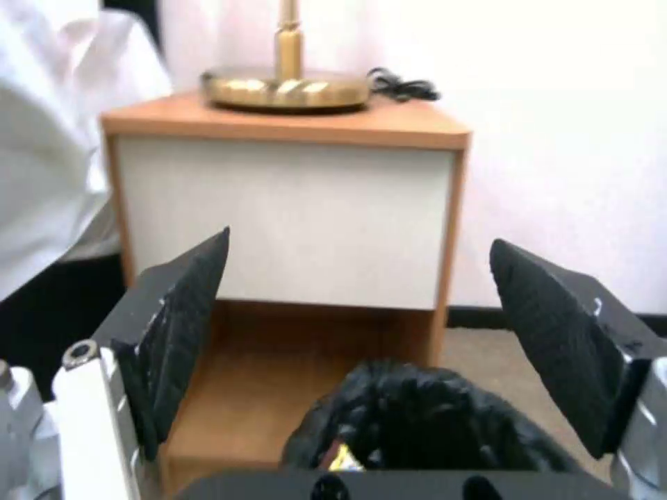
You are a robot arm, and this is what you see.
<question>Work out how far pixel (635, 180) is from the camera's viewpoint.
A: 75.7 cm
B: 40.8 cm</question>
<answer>A</answer>
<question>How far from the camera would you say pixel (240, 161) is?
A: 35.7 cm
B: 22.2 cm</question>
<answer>A</answer>
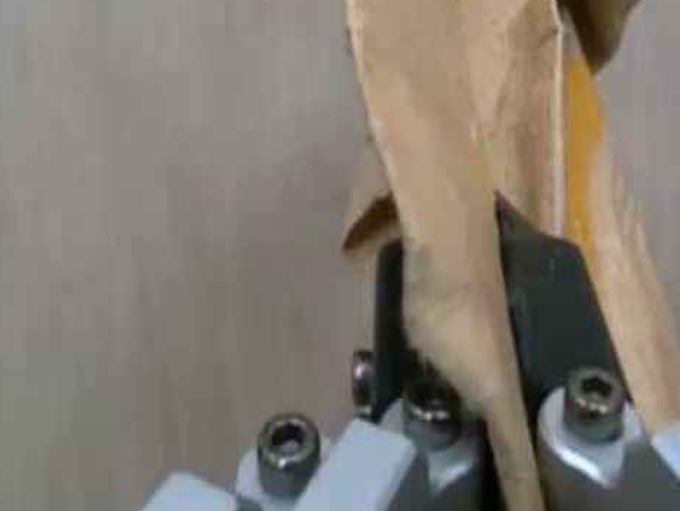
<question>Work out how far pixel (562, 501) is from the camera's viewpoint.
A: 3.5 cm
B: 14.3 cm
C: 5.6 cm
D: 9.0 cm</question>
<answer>D</answer>
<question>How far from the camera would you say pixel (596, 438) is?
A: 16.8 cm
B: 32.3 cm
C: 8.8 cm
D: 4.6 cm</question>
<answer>C</answer>
